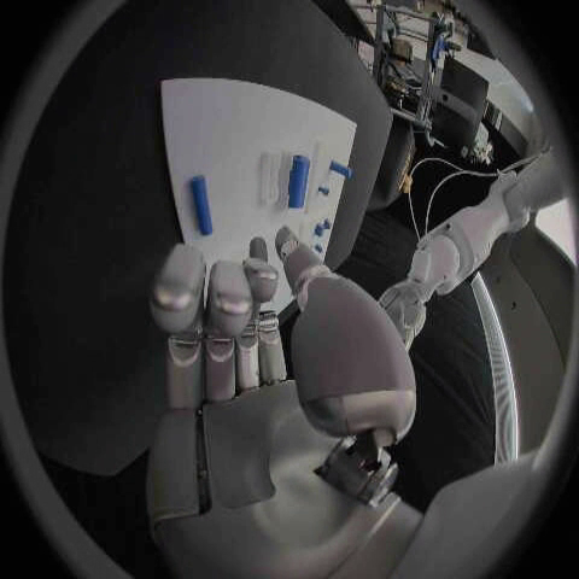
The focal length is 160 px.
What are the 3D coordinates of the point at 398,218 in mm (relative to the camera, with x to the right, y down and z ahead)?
(2036, -997, 2360)

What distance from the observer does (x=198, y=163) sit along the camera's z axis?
123 mm

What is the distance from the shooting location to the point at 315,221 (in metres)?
0.341

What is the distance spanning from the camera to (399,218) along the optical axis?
2355mm

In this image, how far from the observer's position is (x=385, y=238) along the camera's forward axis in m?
1.771

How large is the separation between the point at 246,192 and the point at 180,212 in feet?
0.269

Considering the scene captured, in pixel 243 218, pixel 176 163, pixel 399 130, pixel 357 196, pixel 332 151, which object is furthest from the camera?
pixel 399 130

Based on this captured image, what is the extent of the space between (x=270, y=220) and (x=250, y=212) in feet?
0.139

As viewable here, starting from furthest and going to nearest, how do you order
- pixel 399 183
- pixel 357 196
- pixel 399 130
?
pixel 399 183 > pixel 399 130 > pixel 357 196

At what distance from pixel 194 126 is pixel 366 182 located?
1.916ft

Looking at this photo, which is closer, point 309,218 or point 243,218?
point 243,218

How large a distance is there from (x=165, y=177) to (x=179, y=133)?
0.035 metres

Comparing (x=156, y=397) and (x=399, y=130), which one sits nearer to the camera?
(x=156, y=397)

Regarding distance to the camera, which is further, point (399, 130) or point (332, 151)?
point (399, 130)

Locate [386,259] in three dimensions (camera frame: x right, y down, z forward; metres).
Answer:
(1.068, -0.241, 1.484)

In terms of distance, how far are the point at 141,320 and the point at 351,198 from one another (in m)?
0.565

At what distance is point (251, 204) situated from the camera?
0.196m

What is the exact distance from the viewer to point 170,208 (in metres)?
0.127

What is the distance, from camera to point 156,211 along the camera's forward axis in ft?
0.386

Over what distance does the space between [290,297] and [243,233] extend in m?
0.250

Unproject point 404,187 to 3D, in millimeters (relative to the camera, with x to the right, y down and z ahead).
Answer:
(1484, -1001, 1521)

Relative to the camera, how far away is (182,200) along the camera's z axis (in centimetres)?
13.0

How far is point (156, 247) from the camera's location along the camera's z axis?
0.435 ft
